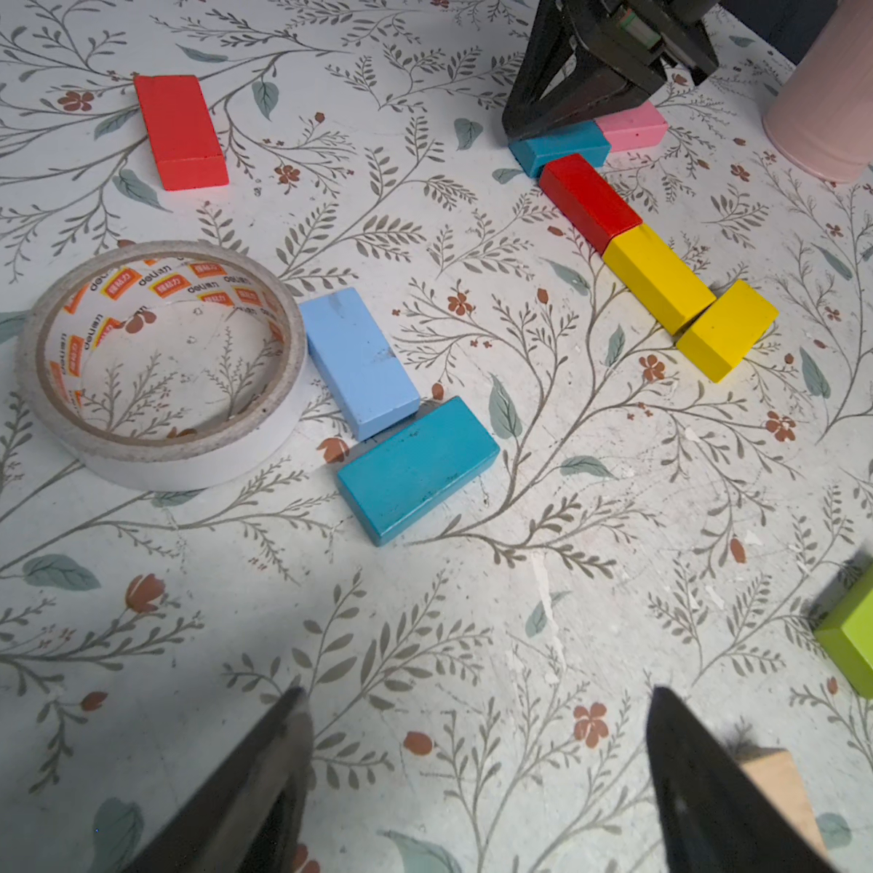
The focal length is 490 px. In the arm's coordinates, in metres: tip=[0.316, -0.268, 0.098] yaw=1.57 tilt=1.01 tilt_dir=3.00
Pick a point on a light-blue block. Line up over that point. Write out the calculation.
Light-blue block: pixel (357, 363)
Spot straight below the gripper: (423, 723)
Offset right in the picture ≈ -0.036 m
Offset up in the picture ≈ 0.121 m
Picture right, in the arm's axes = (cos(yaw), sin(yaw)) = (cos(1.57), sin(1.57)) = (0.001, 1.000)
Picture up, in the arm's axes = (-sin(yaw), cos(yaw)) = (-1.000, 0.001)
Move = offset right × picture right + offset up × picture up = -0.036 × (0.001, 1.000) + 0.121 × (-1.000, 0.001) = (-0.121, -0.036) m
New position = tip + move = (0.316, -0.268) + (-0.121, -0.036) = (0.195, -0.304) m
Distance to move = √((-0.121)² + (-0.036)²) = 0.126 m
Already lined up (within 0.02 m)? 0.126 ≥ 0.02, so no
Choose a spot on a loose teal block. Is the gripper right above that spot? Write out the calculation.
Loose teal block: pixel (417, 468)
Spot straight below the gripper: (423, 723)
Offset right in the picture ≈ -0.009 m
Offset up in the picture ≈ 0.080 m
Picture right, in the arm's axes = (cos(yaw), sin(yaw)) = (cos(1.57), sin(1.57)) = (0.001, 1.000)
Picture up, in the arm's axes = (-sin(yaw), cos(yaw)) = (-1.000, 0.001)
Move = offset right × picture right + offset up × picture up = -0.009 × (0.001, 1.000) + 0.080 × (-1.000, 0.001) = (-0.080, -0.009) m
New position = tip + move = (0.316, -0.268) + (-0.080, -0.009) = (0.236, -0.277) m
Distance to move = √((-0.080)² + (-0.009)²) = 0.081 m
Lined up (within 0.02 m)? 0.081 ≥ 0.02, so no
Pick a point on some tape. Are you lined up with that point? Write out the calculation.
Tape: pixel (156, 363)
Spot straight below the gripper: (423, 723)
Offset right in the picture ≈ -0.116 m
Offset up in the picture ≈ 0.119 m
Picture right, in the arm's axes = (cos(yaw), sin(yaw)) = (cos(1.57), sin(1.57)) = (0.001, 1.000)
Picture up, in the arm's axes = (-sin(yaw), cos(yaw)) = (-1.000, 0.001)
Move = offset right × picture right + offset up × picture up = -0.116 × (0.001, 1.000) + 0.119 × (-1.000, 0.001) = (-0.119, -0.116) m
New position = tip + move = (0.316, -0.268) + (-0.119, -0.116) = (0.197, -0.384) m
Distance to move = √((-0.119)² + (-0.116)²) = 0.166 m
Lined up (within 0.02 m)? 0.166 ≥ 0.02, so no
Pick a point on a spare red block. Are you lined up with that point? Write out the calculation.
Spare red block: pixel (181, 128)
Spot straight below the gripper: (423, 723)
Offset right in the picture ≈ -0.133 m
Offset up in the picture ≈ 0.233 m
Picture right, in the arm's axes = (cos(yaw), sin(yaw)) = (cos(1.57), sin(1.57)) = (0.001, 1.000)
Picture up, in the arm's axes = (-sin(yaw), cos(yaw)) = (-1.000, 0.001)
Move = offset right × picture right + offset up × picture up = -0.133 × (0.001, 1.000) + 0.233 × (-1.000, 0.001) = (-0.233, -0.133) m
New position = tip + move = (0.316, -0.268) + (-0.233, -0.133) = (0.083, -0.401) m
Distance to move = √((-0.233)² + (-0.133)²) = 0.268 m
Lined up (within 0.02 m)? 0.268 ≥ 0.02, so no
